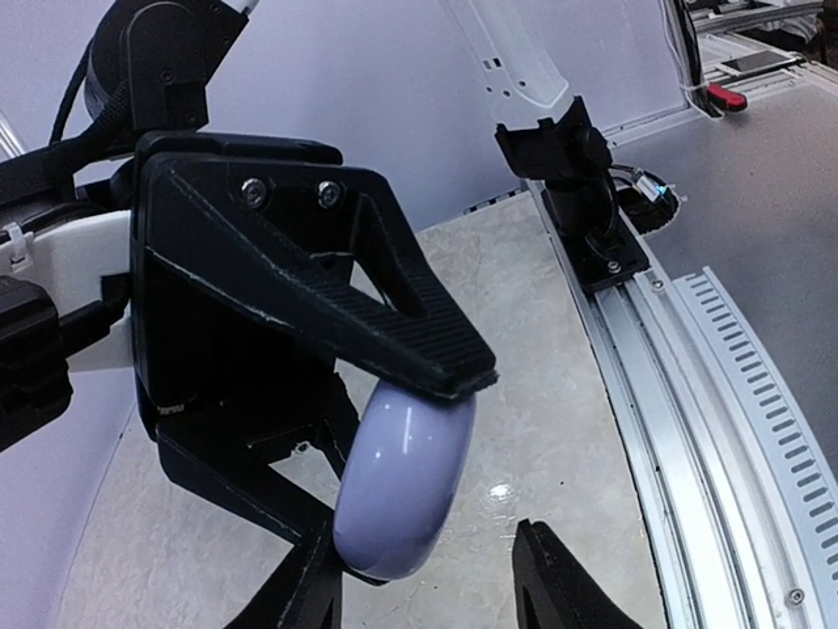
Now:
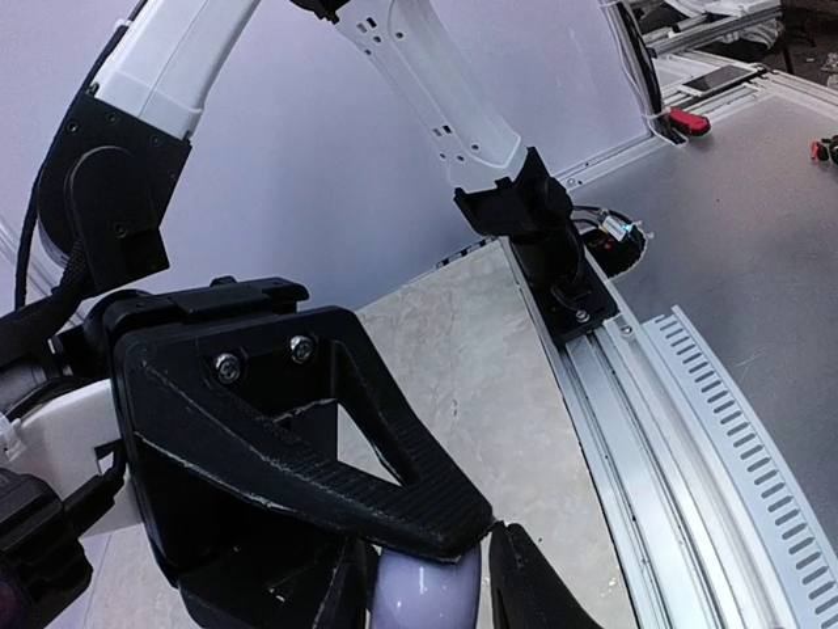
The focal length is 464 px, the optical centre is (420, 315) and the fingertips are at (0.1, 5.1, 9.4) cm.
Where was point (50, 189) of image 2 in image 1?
[107, 34]
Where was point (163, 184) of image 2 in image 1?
[216, 47]
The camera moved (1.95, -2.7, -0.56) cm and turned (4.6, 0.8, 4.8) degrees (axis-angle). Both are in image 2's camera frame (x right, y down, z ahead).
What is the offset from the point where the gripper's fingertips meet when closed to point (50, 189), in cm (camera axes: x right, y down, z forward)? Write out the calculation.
In image 1: (107, 34)
Lens distortion: too large to triangulate
Depth ≈ 13.3 cm
Right of the camera ≈ -14.2 cm
Down from the camera ≈ -4.8 cm
Offset = (right, down, depth) - fingertips = (-14.2, -4.8, 13.3) - (0.1, 5.1, 9.4) = (-14.3, -9.9, 3.9) cm
Would closing now pinch that exact spot? no
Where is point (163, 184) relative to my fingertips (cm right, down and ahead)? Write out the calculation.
In image 1: (216, 47)
Lens distortion: too large to triangulate
Depth ≈ 16.8 cm
Right of the camera ≈ -10.8 cm
Down from the camera ≈ -5.5 cm
Offset = (right, down, depth) - fingertips = (-10.8, -5.5, 16.8) - (0.1, 5.1, 9.4) = (-10.9, -10.6, 7.4) cm
Would closing now pinch that exact spot? no
